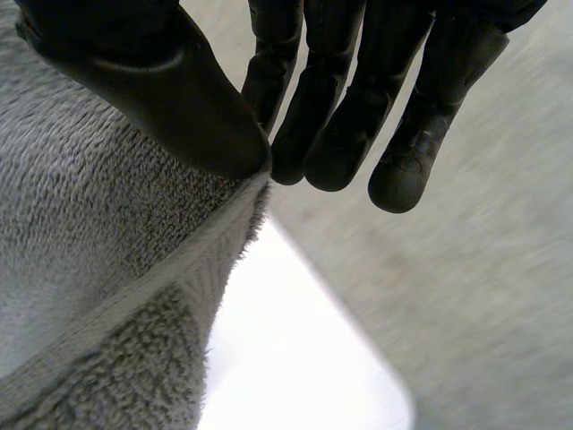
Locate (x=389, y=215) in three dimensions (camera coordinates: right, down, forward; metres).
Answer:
(0.206, 0.007, 0.681)

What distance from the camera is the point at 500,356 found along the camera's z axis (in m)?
0.637

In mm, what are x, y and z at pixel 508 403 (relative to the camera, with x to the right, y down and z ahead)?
(416, 353, 644)

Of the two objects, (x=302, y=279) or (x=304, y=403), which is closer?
(x=304, y=403)

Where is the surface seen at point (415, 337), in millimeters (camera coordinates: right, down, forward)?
(264, 249, 699)

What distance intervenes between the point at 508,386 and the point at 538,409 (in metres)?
0.056

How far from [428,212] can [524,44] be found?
30.4 cm

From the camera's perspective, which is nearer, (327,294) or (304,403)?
(304,403)

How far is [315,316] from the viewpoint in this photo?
676 mm

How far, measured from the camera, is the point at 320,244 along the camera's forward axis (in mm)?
756

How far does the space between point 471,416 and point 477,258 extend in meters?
0.318

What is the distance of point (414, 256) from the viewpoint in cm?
67.5

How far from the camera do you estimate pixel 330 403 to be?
1.801ft

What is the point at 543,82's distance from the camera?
0.543 meters

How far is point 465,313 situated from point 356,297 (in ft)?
0.670

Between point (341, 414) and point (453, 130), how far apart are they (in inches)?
19.96

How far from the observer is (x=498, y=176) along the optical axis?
0.592 meters

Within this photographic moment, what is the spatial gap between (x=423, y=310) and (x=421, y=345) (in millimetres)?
75

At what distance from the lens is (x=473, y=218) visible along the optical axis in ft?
2.031

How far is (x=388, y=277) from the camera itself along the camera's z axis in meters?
0.704
